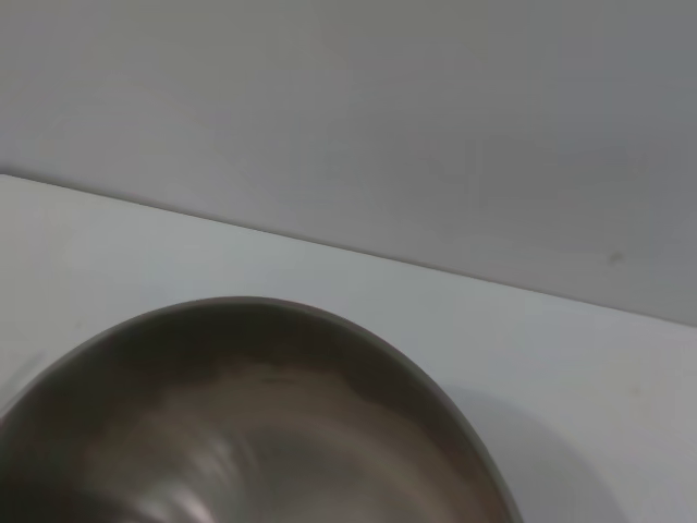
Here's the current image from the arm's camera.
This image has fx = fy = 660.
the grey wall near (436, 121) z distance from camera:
34.7cm
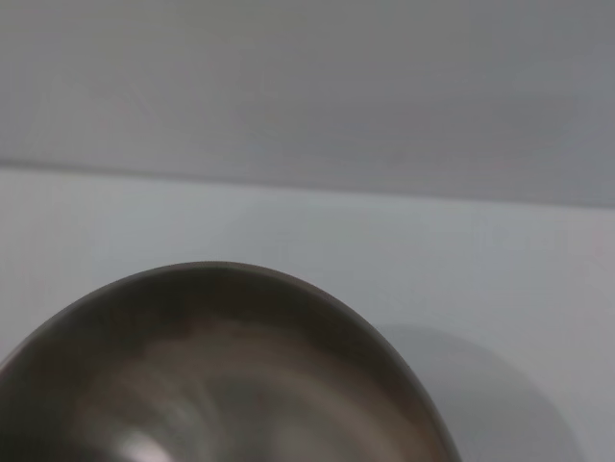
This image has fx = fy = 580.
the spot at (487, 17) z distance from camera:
34.2cm
